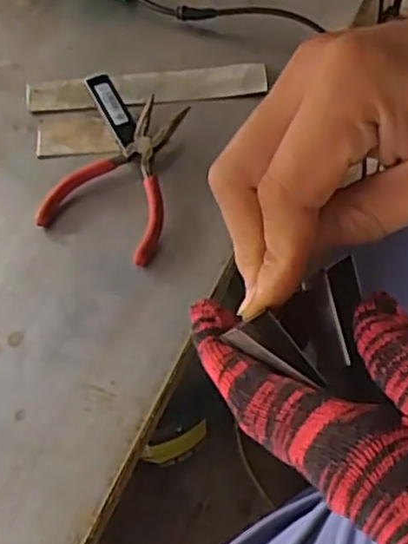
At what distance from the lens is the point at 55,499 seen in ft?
1.539

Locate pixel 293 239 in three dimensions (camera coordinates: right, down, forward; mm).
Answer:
(30, -11, 233)

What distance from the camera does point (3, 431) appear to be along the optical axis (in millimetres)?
495

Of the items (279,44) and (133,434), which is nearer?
(133,434)

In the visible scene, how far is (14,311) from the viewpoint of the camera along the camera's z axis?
1.770 feet

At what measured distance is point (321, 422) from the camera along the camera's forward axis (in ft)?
0.744

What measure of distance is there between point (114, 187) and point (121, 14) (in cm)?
21.8

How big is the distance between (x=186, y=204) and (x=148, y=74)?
0.154m

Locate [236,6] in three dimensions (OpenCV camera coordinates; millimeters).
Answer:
(32, -261, 688)

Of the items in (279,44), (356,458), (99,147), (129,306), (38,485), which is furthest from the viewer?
(279,44)

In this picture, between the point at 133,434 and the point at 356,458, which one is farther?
the point at 133,434

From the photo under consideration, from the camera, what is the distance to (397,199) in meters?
0.238

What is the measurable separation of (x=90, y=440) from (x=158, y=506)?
74.2 cm

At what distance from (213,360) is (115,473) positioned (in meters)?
0.247

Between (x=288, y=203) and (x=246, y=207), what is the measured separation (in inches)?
0.93

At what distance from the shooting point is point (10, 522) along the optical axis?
1.519ft

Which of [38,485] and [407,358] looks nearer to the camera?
[407,358]

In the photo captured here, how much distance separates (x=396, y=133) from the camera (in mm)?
224

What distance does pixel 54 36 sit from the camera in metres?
0.688

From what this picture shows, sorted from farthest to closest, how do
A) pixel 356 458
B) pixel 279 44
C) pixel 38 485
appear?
1. pixel 279 44
2. pixel 38 485
3. pixel 356 458

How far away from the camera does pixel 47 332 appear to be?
0.530 m

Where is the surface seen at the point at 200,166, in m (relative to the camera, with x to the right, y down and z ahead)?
(-0.002, -0.090, 0.593)

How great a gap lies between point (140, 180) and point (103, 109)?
77 mm
